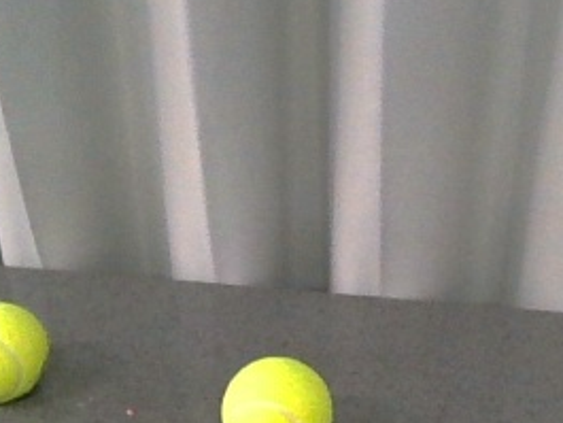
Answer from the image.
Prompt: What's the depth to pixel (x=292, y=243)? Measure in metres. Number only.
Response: 0.743

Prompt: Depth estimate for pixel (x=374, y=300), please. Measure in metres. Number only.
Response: 0.716

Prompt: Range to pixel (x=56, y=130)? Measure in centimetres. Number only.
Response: 72.4

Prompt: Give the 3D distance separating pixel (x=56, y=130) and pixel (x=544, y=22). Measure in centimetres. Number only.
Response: 39.7

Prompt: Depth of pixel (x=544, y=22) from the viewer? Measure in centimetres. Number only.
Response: 61.6

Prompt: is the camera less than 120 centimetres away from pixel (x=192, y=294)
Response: Yes.

